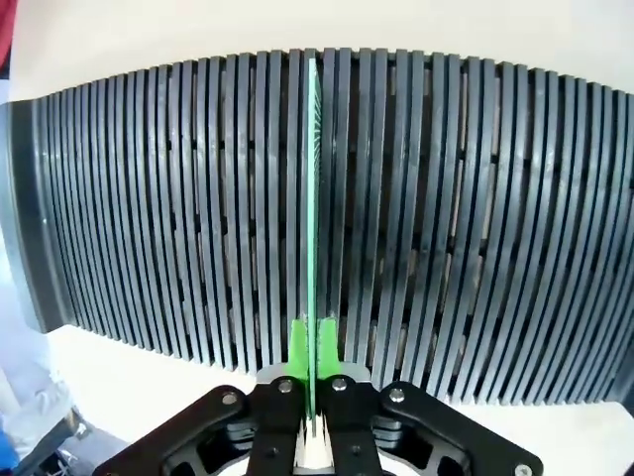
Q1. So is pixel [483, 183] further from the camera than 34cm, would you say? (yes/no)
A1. no

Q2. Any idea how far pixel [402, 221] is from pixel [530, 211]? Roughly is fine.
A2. 6cm

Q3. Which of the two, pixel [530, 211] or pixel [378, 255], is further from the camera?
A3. pixel [378, 255]

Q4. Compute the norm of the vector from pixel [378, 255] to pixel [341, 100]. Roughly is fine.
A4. 7cm

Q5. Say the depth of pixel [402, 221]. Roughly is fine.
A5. 16cm

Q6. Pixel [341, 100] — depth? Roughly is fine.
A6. 15cm

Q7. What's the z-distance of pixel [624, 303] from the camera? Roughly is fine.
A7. 14cm

